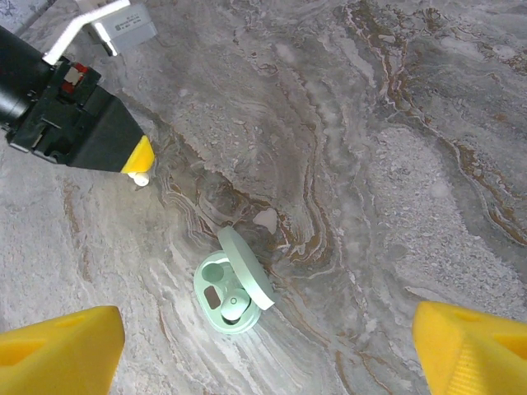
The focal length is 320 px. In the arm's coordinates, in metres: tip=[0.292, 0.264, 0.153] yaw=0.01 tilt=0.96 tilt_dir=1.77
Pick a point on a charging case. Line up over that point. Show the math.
Charging case: pixel (248, 273)
Spot straight below the gripper: (323, 345)
Error right in the picture ~ -0.033 m
Error up in the picture ~ 0.036 m
Picture right, in the arm's axes = (cos(yaw), sin(yaw)) = (cos(0.01), sin(0.01)) = (1.000, 0.010)
Picture up, in the arm's axes = (-sin(yaw), cos(yaw)) = (-0.010, 1.000)
Move = error right * picture right + error up * picture up = -0.033 * (1.000, 0.010) + 0.036 * (-0.010, 1.000) = (-0.033, 0.036) m
Goal = tip + move = (0.292, 0.264) + (-0.033, 0.036) = (0.259, 0.300) m
Length of the move = sqrt((-0.033)**2 + 0.036**2) = 0.049 m
Lined up before the move (within 0.02 m)? 0.049 >= 0.02, so no
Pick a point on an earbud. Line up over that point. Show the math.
Earbud: pixel (236, 302)
Spot straight below the gripper: (323, 345)
Error right in the picture ~ -0.051 m
Error up in the picture ~ 0.027 m
Picture right, in the arm's axes = (cos(yaw), sin(yaw)) = (cos(0.01), sin(0.01)) = (1.000, 0.010)
Picture up, in the arm's axes = (-sin(yaw), cos(yaw)) = (-0.010, 1.000)
Move = error right * picture right + error up * picture up = -0.051 * (1.000, 0.010) + 0.027 * (-0.010, 1.000) = (-0.051, 0.026) m
Goal = tip + move = (0.292, 0.264) + (-0.051, 0.026) = (0.241, 0.290) m
Length of the move = sqrt((-0.051)**2 + 0.026**2) = 0.057 m
Lined up before the move (within 0.02 m)? 0.057 >= 0.02, so no
